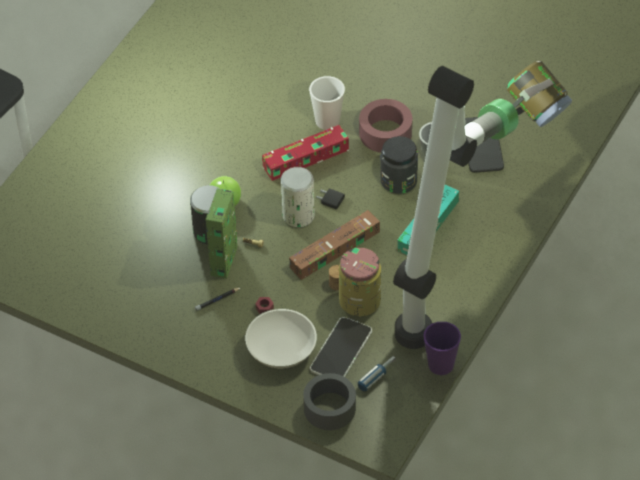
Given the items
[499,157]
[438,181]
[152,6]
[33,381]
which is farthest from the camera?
[33,381]

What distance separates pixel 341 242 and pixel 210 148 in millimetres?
406

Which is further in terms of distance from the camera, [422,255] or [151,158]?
[151,158]

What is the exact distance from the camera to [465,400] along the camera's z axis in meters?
5.377

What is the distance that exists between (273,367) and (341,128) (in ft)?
2.068

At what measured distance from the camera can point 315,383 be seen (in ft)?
14.236

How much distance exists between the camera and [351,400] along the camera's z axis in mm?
4312

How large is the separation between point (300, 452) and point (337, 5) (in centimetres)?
106.1

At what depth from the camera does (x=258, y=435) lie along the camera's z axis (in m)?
5.323

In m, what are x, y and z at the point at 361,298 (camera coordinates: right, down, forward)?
(0.082, 0.116, 4.448)

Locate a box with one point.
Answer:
[334, 244]

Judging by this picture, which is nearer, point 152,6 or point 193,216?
point 193,216

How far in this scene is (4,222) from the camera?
467.2cm

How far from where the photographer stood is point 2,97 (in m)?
5.402

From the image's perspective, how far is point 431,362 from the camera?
14.365 feet

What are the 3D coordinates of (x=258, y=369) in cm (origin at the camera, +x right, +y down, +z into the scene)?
(-12.1, 25.6, 442.2)

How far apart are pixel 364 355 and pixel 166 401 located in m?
1.067

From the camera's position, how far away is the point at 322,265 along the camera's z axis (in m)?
4.576
